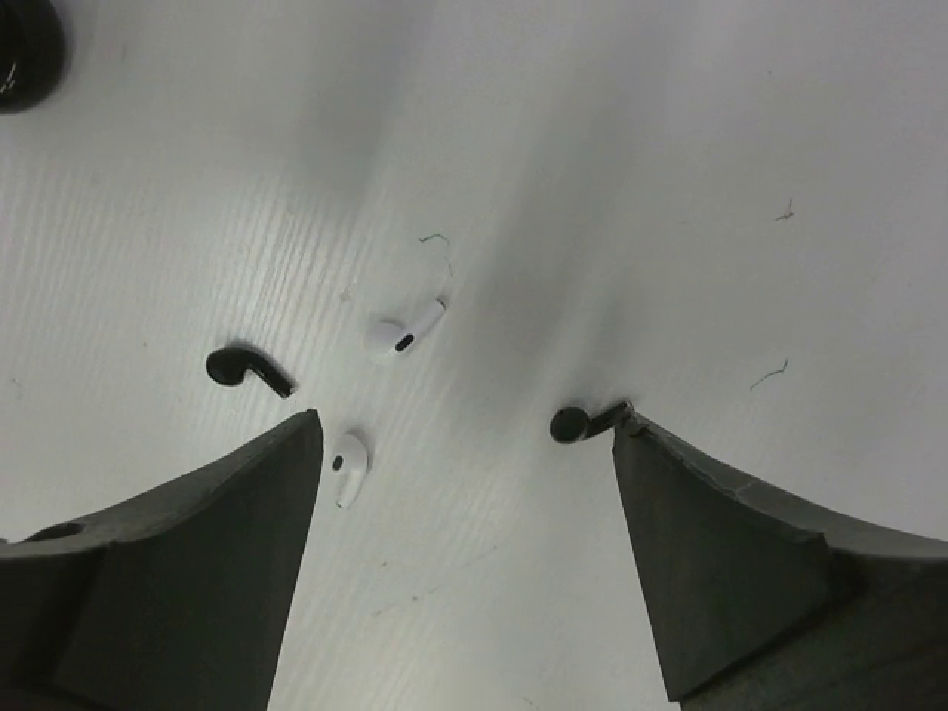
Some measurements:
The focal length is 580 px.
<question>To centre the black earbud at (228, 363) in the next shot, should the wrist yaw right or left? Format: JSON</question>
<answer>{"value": "left"}</answer>
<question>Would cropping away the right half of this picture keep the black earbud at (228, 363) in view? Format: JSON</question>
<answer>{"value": "yes"}</answer>
